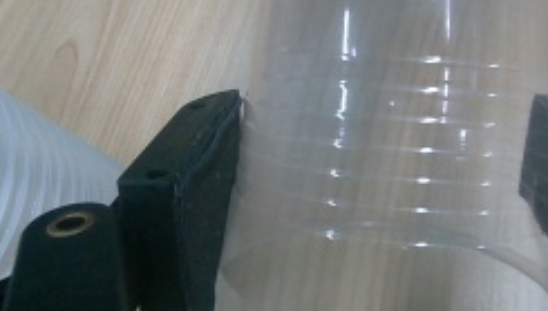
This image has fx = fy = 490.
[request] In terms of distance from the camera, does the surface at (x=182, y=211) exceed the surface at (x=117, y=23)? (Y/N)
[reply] N.
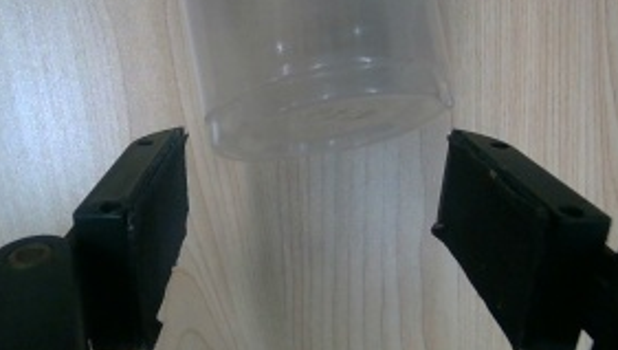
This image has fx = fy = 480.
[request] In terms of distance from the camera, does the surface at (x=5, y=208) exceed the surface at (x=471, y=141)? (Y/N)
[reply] Y.
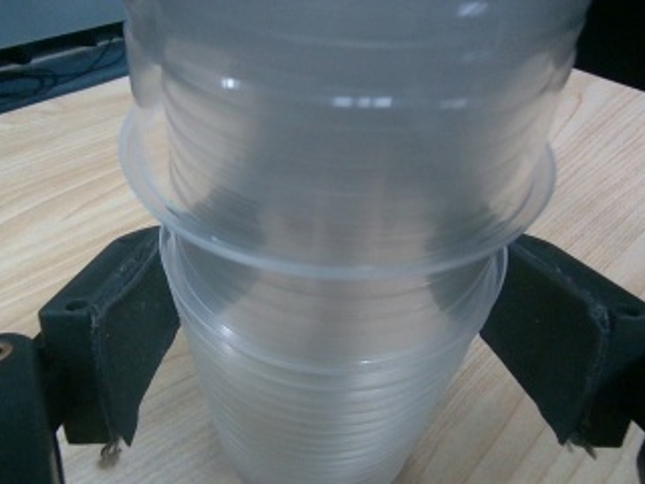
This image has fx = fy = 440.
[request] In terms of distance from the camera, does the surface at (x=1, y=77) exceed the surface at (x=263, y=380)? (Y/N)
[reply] Y.
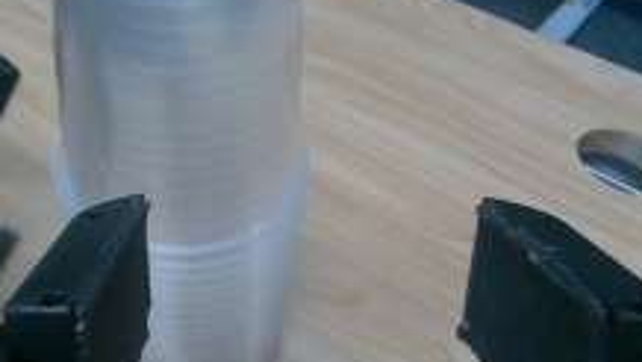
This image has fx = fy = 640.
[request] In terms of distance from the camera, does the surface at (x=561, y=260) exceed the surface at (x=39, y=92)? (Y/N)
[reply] N.
